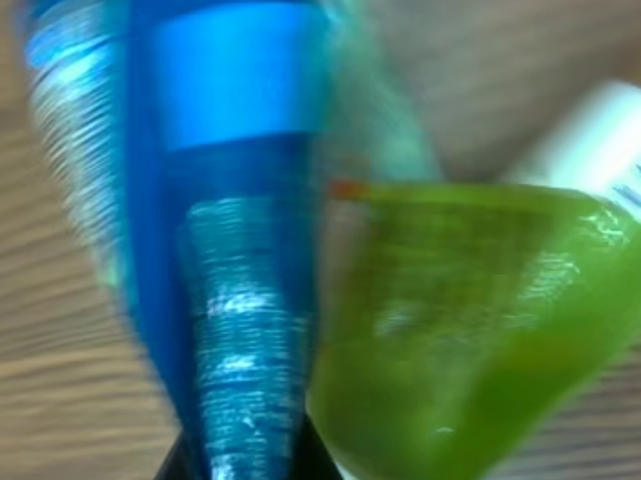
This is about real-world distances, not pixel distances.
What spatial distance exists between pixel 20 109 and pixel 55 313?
95mm

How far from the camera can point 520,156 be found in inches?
8.93

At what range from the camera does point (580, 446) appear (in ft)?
0.790

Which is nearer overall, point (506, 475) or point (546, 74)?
point (546, 74)

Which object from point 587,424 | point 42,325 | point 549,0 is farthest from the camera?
point 42,325

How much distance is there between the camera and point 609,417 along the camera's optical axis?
238 mm

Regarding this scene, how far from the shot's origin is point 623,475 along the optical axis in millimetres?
240

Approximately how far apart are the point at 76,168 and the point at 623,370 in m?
0.236

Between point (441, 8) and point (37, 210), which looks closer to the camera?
point (441, 8)

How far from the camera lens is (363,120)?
229 millimetres

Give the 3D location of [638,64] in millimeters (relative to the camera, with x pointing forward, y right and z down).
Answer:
(209, 106, -60)

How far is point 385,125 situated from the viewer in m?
0.230

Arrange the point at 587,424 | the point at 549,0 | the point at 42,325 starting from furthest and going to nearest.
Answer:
1. the point at 42,325
2. the point at 587,424
3. the point at 549,0

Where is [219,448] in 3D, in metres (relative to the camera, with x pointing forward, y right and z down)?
(0.070, -0.012, 0.025)

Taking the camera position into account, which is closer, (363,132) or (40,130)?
(363,132)

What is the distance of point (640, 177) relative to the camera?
7.22 inches

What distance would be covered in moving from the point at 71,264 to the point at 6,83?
88 mm

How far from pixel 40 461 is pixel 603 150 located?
274 mm

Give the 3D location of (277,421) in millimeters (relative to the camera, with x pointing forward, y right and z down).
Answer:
(72, -6, 22)

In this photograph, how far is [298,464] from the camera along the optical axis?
0.072 metres

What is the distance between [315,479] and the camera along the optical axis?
6.9cm
